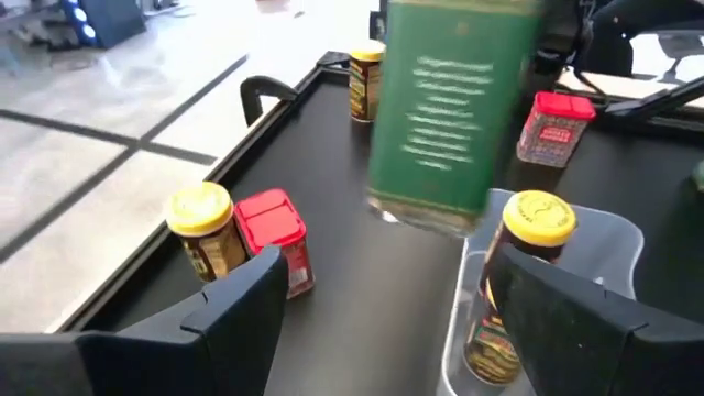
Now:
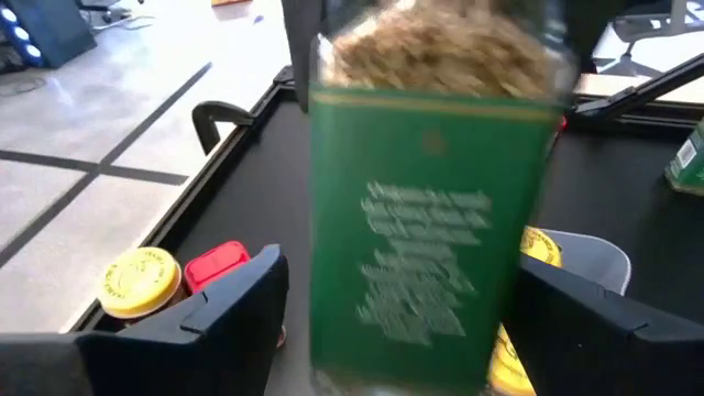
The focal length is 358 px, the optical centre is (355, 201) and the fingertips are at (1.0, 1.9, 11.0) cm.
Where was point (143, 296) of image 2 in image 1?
[203, 218]
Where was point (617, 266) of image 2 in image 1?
[630, 241]
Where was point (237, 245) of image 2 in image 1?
[280, 192]
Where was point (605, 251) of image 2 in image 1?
[621, 227]
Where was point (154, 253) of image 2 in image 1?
[212, 187]
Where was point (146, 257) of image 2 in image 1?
[206, 190]
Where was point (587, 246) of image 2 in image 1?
[604, 222]
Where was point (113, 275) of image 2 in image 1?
[179, 200]
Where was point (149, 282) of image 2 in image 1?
[208, 207]
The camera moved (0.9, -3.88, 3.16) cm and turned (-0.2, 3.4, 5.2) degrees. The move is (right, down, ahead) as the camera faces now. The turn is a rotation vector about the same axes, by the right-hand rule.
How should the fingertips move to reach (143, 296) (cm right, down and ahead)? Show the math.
Match in image 1: (203, 218)
Lens distortion: small
With the camera's turn undone = (203, 218) rotated by (0.2, -3.4, -5.2) degrees = (180, 232)
Parallax in y = 232 - 296 = -64 px
Pixels from centre = 232 - 201 = 31 px
Depth = (focal length * move down - pixels from centre * move ahead) / parallax = (358 * (-3.88) - 31 * 3.16) / (-64) = (-1389.04 - 97.96) / (-64) = -1487 / (-64) = 23.2 cm
Right of the camera: about -13.9 cm
Down from the camera: about 6.3 cm
Offset = (right, down, depth) - fingertips = (-13.9, 6.3, 23.2) - (1.0, 1.9, 11.0) = (-14.9, 4.4, 12.2) cm
Is that point where the fingertips would close? no
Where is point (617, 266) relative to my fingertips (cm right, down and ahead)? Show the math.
Match in image 1: (630, 241)
Lens distortion: small
With the camera's turn undone = (630, 241) rotated by (0.2, -3.4, -5.2) degrees = (600, 215)
Parallax in y = 215 - 266 = -51 px
Pixels from centre = 215 - 201 = 14 px
Depth = (focal length * move down - pixels from centre * move ahead) / parallax = (358 * (-3.88) - 14 * 3.16) / (-51) = (-1389.04 - 44.24) / (-51) = -1433.28 / (-51) = 28.1 cm
Right of the camera: about 20.9 cm
Down from the camera: about 5.2 cm
Offset = (right, down, depth) - fingertips = (20.9, 5.2, 28.1) - (1.0, 1.9, 11.0) = (19.9, 3.3, 17.1) cm
Is that point where the fingertips would close? no
